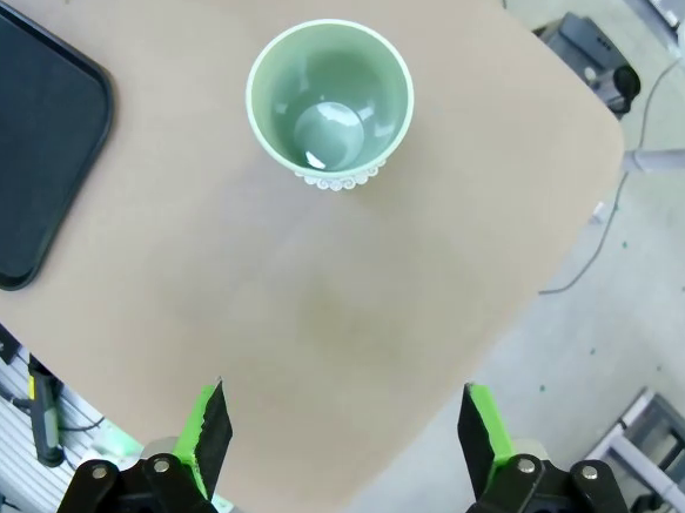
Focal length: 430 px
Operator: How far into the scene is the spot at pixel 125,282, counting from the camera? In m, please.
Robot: Roughly 0.382 m from the viewpoint.
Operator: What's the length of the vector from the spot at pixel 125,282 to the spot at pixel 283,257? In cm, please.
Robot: Close to 16.2 cm.
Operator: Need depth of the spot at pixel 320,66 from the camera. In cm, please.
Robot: Depth: 27.1 cm.
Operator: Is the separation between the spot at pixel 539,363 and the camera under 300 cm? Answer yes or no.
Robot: Yes
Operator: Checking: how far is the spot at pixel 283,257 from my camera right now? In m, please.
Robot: 0.384 m or so.
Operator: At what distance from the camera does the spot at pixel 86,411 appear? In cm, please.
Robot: It's 55.3 cm away.
